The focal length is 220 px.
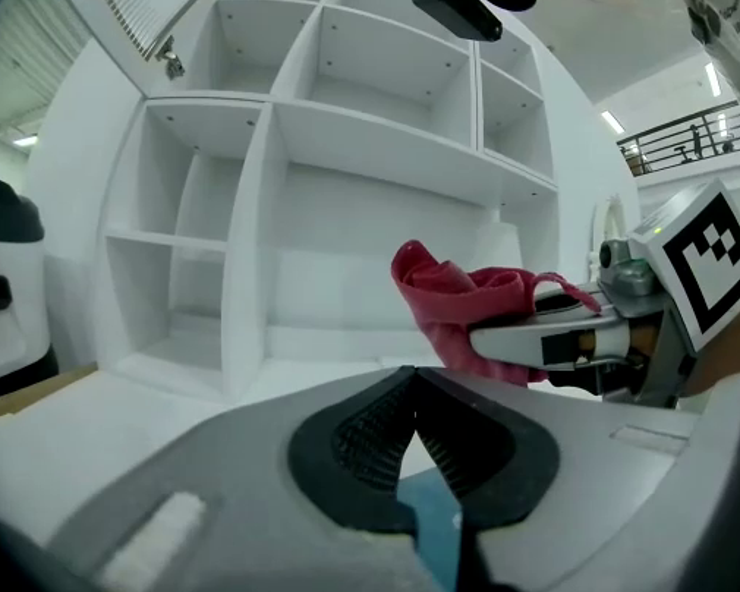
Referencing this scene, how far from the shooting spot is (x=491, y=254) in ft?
1.539

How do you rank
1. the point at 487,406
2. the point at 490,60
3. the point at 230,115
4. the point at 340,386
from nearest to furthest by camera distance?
the point at 487,406, the point at 340,386, the point at 230,115, the point at 490,60

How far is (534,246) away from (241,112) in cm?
74.9

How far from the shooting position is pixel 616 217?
796 millimetres

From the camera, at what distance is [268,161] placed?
352 millimetres

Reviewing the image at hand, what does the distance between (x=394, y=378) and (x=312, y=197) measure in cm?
55.2

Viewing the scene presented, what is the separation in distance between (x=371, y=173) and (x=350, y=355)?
48.1 cm

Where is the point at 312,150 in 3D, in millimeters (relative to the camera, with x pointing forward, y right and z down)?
(438, -142, -323)

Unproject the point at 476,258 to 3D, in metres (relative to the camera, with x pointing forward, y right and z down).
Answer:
(0.508, 0.269, -0.091)

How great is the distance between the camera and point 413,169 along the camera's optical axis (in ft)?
1.534

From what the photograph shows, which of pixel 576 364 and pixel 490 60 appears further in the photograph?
pixel 490 60

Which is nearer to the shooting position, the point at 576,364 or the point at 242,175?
the point at 576,364

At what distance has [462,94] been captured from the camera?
14.41 inches

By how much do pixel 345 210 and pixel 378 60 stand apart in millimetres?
434

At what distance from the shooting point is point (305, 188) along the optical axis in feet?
1.748

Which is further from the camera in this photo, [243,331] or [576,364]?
[243,331]

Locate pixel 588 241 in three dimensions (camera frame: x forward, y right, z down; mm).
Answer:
(767, 1100, -246)

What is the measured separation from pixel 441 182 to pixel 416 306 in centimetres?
50.2

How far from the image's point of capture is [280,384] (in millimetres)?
427

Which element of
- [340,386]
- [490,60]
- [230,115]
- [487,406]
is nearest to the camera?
[487,406]

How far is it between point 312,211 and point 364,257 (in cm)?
18.0

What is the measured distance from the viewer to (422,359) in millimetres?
592

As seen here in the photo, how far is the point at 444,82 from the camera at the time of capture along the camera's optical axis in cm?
42.9
